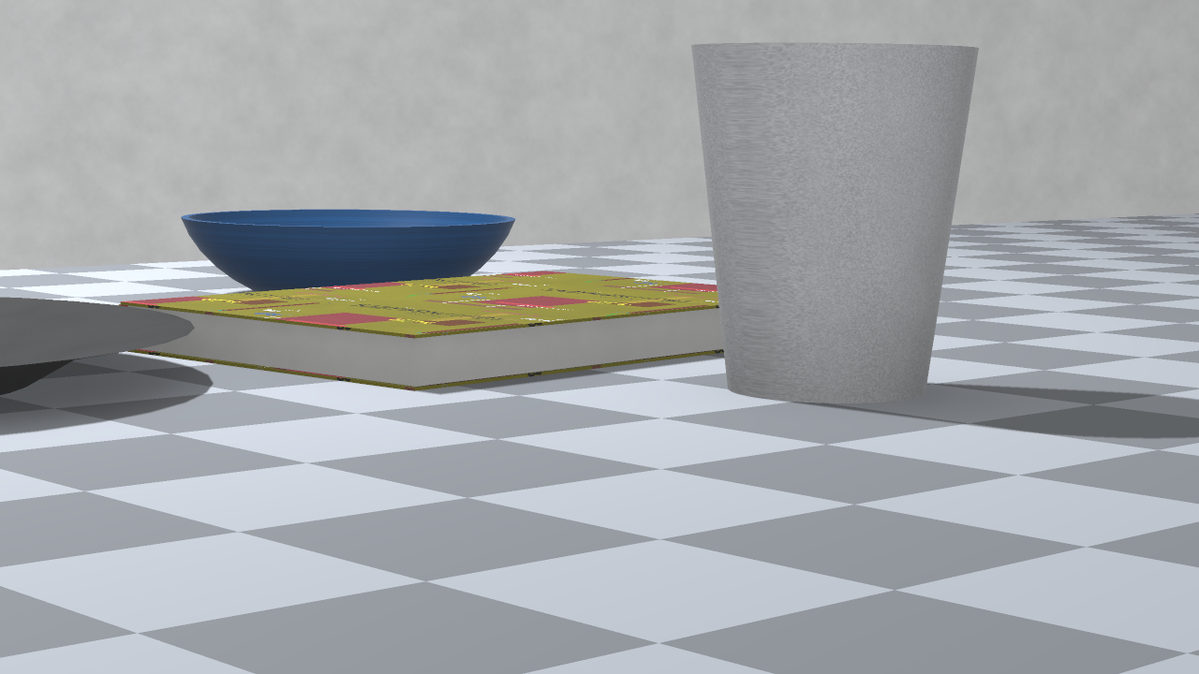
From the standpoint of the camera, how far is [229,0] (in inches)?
133.64

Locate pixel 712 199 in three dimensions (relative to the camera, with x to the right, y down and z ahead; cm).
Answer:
(3.2, -3.9, 62.7)

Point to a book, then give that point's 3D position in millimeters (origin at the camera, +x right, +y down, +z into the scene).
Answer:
(448, 328), at (-45, -3, 646)

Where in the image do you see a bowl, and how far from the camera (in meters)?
(345, 247), 0.851 meters

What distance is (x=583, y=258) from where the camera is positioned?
1.17 meters

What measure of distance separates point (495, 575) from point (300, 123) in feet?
10.24

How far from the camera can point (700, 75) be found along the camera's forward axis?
0.62 meters

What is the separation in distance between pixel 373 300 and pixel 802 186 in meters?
0.19

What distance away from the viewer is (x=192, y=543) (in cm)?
40.9

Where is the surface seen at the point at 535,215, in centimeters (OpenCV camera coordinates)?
(-10.5, -19.9, 359.4)

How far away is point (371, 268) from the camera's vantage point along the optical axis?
0.86m

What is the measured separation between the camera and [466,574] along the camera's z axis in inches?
15.18

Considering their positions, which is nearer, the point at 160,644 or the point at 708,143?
the point at 160,644

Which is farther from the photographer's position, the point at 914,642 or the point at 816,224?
the point at 816,224

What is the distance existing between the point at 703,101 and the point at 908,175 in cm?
6.3

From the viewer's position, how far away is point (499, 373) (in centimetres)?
65.6

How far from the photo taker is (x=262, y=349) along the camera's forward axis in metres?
0.67

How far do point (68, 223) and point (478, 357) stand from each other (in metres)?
2.82

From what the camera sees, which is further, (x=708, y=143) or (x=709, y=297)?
(x=709, y=297)
